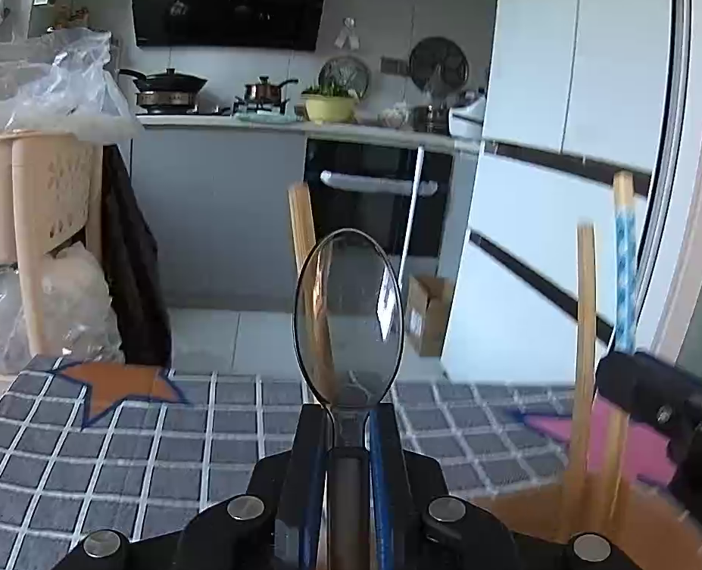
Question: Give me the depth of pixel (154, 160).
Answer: Maybe 64.4 inches.

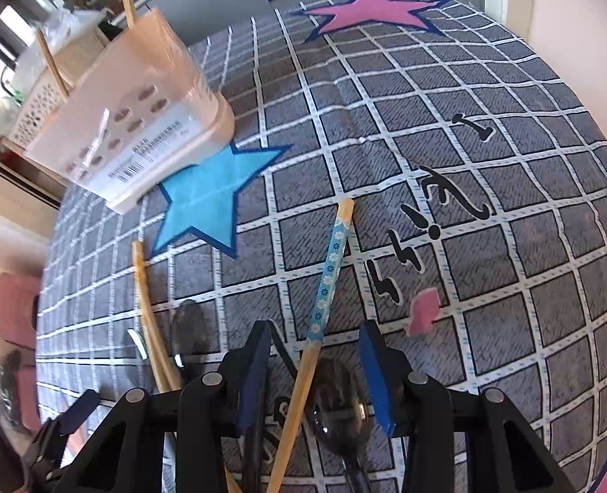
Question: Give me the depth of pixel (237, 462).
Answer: Maybe 4.6 inches.

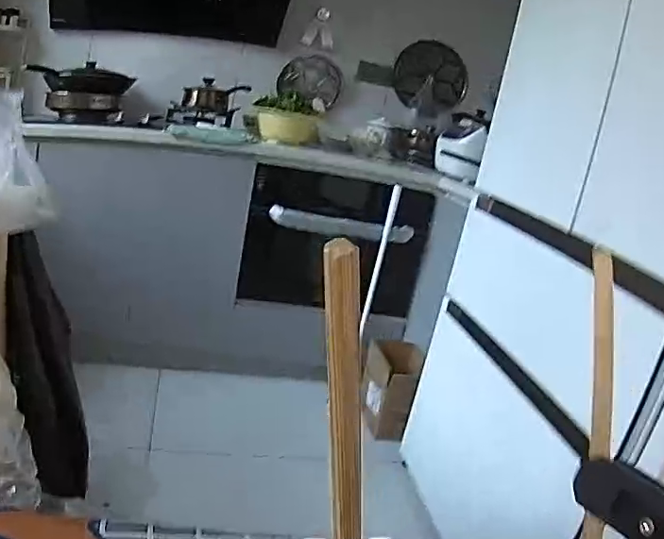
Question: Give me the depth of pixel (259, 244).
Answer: Maybe 72.6 inches.

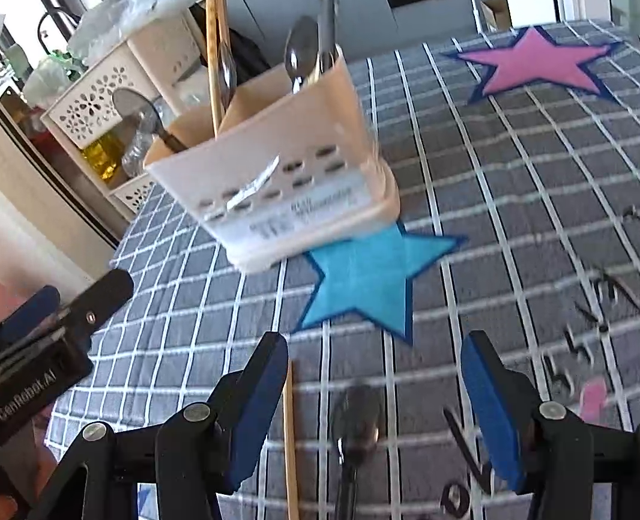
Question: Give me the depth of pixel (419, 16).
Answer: Maybe 60.7 inches.

